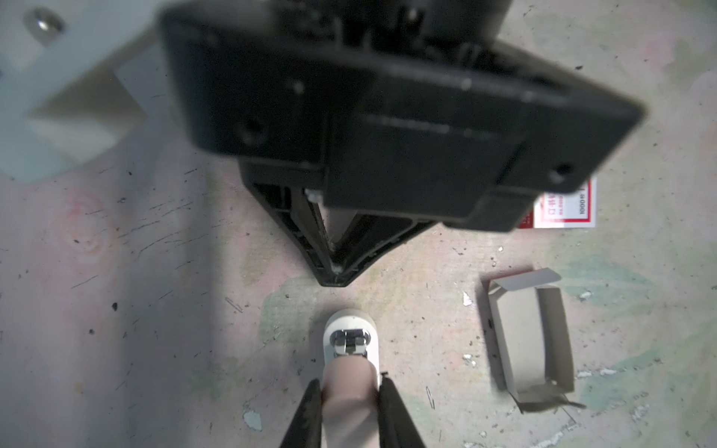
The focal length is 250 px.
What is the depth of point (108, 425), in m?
0.15
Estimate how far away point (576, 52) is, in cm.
13.1
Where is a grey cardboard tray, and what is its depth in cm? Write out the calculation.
Pixel: (526, 302)
Edges: (498, 347), (568, 336)
Apparent span = √((568 − 498)² + (347 − 336)²) = 71 px
Physical span ≈ 3.6 cm
Depth = focal length × physical span ÷ apparent span = 250 × 3.6 ÷ 71 = 12.7 cm
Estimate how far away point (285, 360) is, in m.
0.14
